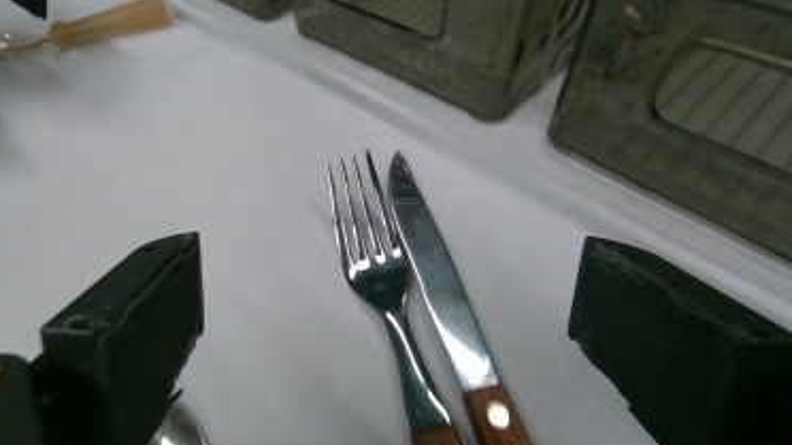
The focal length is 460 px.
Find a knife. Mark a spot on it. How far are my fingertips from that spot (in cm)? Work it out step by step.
Where the fingertips would meet: at (376, 248), depth: about 11.2 cm
Knife: at (505, 443), depth: about 12.4 cm
Forward = object depth - fingertip depth = 12.4 - 11.2 = 1.2 cm
Right of the fingertips: about 3.6 cm
Down from the fingertips: about 5.3 cm
Distance = sqrt(forward^2 + right^2 + down^2) = sqrt(1.2^2 + 3.6^2 + 5.3^2) = 6.5 cm
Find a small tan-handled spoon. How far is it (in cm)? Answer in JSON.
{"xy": [139, 15], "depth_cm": 30.9}
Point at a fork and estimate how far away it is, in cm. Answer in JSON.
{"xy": [367, 237], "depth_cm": 18.3}
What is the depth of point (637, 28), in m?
0.150
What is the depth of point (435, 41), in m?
0.213
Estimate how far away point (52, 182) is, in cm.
22.7
